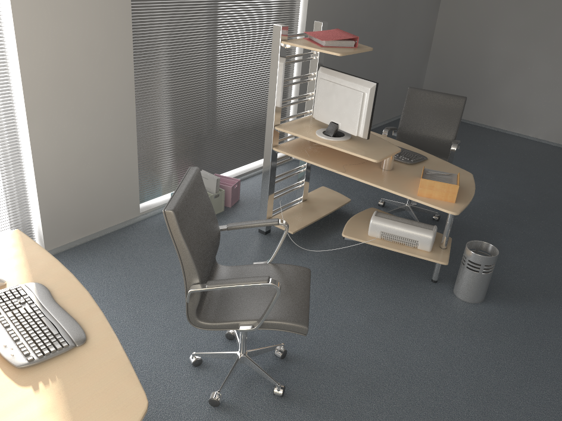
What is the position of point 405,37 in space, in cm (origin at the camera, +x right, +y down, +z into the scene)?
(159, -221, 675)

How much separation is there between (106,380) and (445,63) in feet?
22.6

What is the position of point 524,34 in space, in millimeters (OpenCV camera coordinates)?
(3076, -2220, 6682)

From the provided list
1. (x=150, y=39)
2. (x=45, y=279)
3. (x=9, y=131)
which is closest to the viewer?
(x=45, y=279)

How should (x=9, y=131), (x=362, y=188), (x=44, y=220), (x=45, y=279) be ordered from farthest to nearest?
(x=362, y=188)
(x=44, y=220)
(x=9, y=131)
(x=45, y=279)

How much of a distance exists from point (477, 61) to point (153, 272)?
5.58 meters

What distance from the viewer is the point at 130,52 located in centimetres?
360

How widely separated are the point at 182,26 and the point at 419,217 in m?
2.52

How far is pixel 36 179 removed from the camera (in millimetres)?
3369

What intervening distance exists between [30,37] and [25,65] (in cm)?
16

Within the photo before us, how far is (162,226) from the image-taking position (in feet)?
13.5

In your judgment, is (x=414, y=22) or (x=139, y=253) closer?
(x=139, y=253)

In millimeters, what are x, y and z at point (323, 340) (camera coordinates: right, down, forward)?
(248, 760, 3084)

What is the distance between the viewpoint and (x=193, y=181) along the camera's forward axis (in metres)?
2.44

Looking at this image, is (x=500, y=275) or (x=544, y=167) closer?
(x=500, y=275)

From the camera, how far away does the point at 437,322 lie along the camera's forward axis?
3325mm

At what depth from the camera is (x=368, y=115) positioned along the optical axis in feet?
11.2

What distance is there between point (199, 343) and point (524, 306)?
85.8 inches

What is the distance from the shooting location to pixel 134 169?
157 inches

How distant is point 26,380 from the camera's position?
1687mm

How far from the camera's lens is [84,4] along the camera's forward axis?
10.6ft

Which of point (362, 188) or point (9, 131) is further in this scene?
point (362, 188)

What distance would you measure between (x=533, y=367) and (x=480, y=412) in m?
0.56
